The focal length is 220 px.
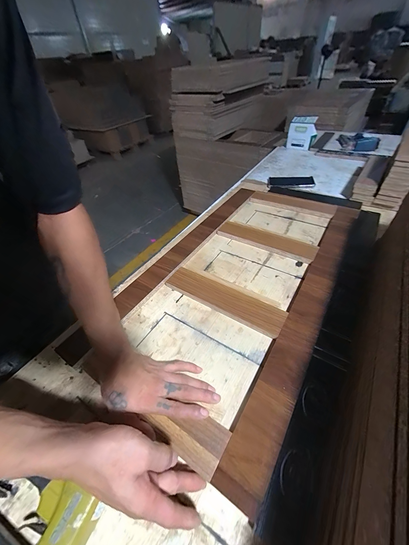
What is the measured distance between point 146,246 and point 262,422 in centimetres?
187.8

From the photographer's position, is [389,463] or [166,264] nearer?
[389,463]

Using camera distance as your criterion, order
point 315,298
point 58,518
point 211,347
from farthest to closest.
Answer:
point 315,298, point 211,347, point 58,518

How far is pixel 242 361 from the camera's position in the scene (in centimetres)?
38.9

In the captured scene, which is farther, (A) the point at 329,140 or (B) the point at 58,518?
(A) the point at 329,140

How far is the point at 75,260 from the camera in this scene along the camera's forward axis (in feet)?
1.04

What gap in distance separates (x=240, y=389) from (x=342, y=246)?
0.45 metres

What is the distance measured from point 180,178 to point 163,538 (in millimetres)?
2137

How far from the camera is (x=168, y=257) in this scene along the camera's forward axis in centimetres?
57.9

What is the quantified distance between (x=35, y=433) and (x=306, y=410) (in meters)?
0.33

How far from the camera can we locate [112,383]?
31.8cm

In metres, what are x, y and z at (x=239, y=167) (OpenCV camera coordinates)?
(0.256, -0.767, 1.609)

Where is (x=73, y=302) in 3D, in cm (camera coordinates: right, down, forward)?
(-19.2, 4.5, 32.4)

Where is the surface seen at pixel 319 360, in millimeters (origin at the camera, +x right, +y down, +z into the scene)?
(193, 146, 369)

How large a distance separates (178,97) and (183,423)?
193.2 centimetres

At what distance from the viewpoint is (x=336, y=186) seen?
82.9cm

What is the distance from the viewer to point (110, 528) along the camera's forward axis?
26.3cm

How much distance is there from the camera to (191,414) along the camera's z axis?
310 millimetres

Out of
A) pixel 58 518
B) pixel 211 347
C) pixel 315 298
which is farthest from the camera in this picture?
pixel 315 298

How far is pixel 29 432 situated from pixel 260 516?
0.27 meters

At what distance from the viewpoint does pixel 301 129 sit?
1.07 meters

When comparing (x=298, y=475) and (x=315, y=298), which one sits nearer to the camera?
(x=298, y=475)

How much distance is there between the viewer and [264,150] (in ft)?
4.72
